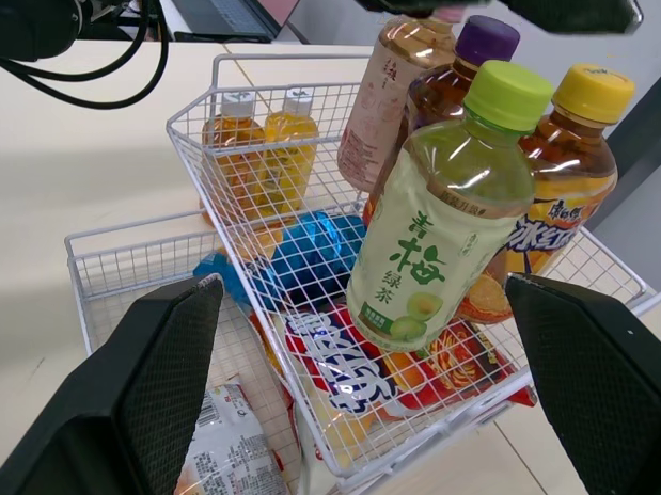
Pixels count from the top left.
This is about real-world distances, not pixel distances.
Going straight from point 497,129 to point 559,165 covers 0.052 m.
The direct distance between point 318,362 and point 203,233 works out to 0.218 m.
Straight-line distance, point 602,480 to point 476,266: 0.141 m.
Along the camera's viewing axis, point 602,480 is 0.068 m out.
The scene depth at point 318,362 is 0.280 m.
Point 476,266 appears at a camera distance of 0.204 m.
